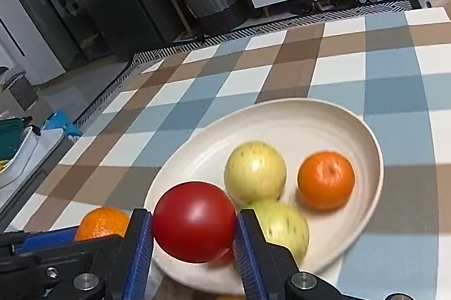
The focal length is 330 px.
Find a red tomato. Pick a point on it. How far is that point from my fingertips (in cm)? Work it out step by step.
Where the fingertips would meet: at (196, 231), depth ≈ 12.9 cm
Red tomato: at (194, 229), depth ≈ 11.1 cm
Forward = object depth − fingertip depth = 11.1 − 12.9 = -1.8 cm
Right of the fingertips ≈ -0.1 cm
Down from the fingertips ≈ -0.6 cm
Total distance = √(forward² + right² + down²) = √((-1.8)² + (-0.1)² + (-0.6)²) = 1.9 cm
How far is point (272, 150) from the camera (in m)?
0.239
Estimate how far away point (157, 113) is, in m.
0.477
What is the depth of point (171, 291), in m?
0.232
